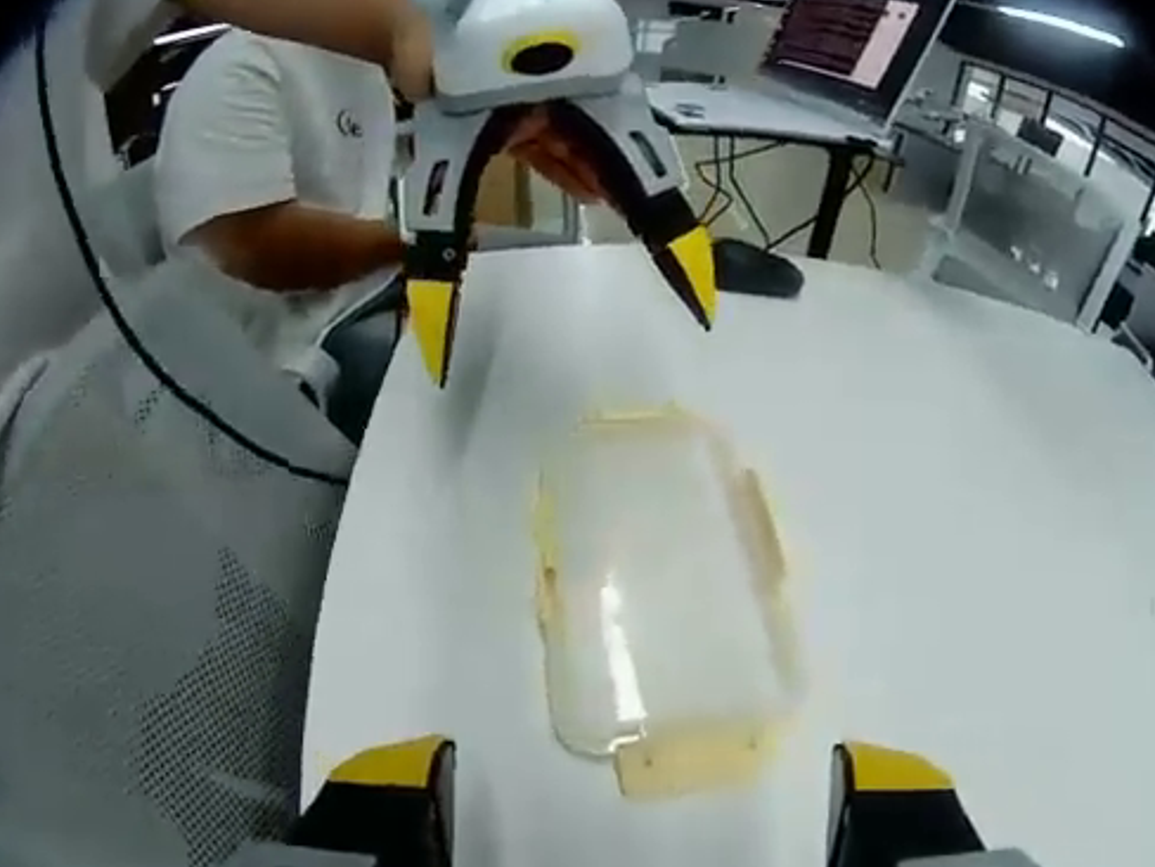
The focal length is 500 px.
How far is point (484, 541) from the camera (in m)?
0.24
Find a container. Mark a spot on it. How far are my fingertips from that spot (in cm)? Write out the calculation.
Where the fingertips would meet: pixel (672, 701), depth: about 12.8 cm
Container: pixel (654, 598), depth: about 22.5 cm
Ahead = object depth - fingertip depth = 22.5 - 12.8 = 9.7 cm
Right of the fingertips: about -0.1 cm
Down from the fingertips: about -1.0 cm
Distance = sqrt(ahead^2 + right^2 + down^2) = sqrt(9.7^2 + (-0.1)^2 + (-1.0)^2) = 9.8 cm
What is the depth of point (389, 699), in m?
0.19
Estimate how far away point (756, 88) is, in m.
0.57
